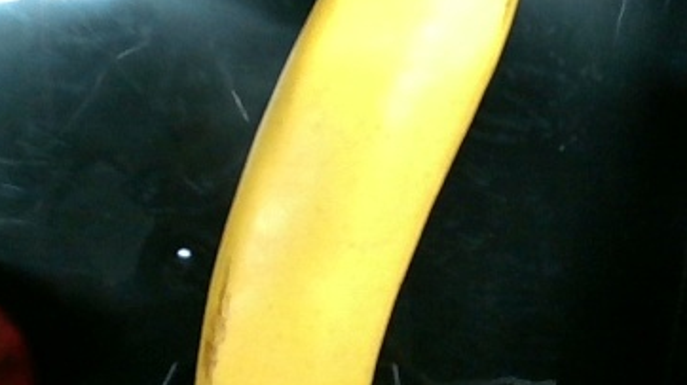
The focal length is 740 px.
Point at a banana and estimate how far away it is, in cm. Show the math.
Pixel: (388, 71)
Endpoints: (236, 195), (414, 248)
Apparent span = sqrt((414 - 236)^2 + (248 - 195)^2) = 186 px
Actual span ≈ 3.4 cm
Depth = focal length * actual span / apparent span = 740 * 3.4 / 186 = 13.5 cm
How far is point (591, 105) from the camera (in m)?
0.213
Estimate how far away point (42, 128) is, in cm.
21.6
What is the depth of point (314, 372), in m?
0.132
